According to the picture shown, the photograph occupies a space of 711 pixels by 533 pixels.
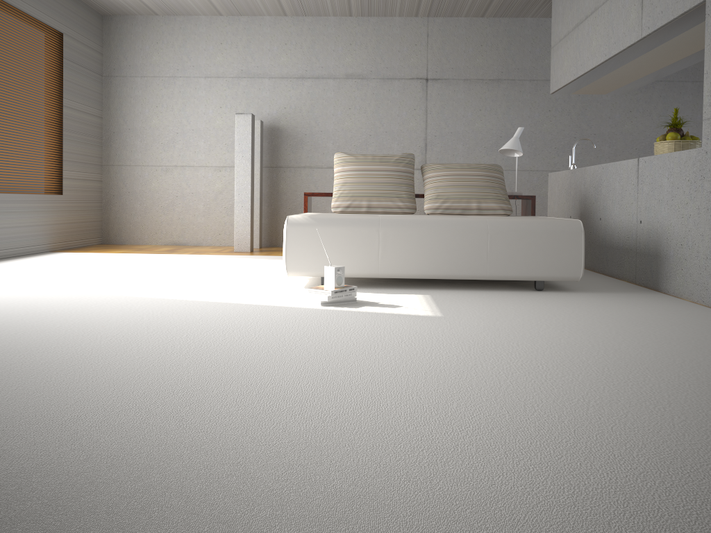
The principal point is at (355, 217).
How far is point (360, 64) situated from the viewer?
27.3ft

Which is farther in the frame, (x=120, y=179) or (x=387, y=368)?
(x=120, y=179)

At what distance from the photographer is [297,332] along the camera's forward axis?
2.92 metres

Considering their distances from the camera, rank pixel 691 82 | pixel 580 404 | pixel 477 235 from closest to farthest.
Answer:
1. pixel 580 404
2. pixel 477 235
3. pixel 691 82

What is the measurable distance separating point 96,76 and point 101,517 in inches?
317

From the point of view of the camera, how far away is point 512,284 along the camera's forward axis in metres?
4.77

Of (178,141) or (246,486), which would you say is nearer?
(246,486)

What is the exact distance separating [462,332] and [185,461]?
5.79 ft

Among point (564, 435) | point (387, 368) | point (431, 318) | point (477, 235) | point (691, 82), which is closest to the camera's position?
point (564, 435)

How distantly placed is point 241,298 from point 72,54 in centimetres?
524

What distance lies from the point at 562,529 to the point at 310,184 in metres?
7.36

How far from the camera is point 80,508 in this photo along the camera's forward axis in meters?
1.23

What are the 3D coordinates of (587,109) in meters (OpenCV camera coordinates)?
(3.12, -1.46, 8.27)

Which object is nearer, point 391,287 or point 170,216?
point 391,287

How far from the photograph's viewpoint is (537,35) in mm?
8259

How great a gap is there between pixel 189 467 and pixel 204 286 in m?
3.11

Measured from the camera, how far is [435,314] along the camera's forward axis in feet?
11.4

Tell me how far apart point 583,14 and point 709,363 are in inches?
186

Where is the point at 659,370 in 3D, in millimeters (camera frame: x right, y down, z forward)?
(1160, 582, 2338)

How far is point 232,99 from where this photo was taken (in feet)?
27.5

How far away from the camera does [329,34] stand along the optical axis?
833 cm

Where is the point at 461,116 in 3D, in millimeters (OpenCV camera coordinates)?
(1433, -1361, 8307)

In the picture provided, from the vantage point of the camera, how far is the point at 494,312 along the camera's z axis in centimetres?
353
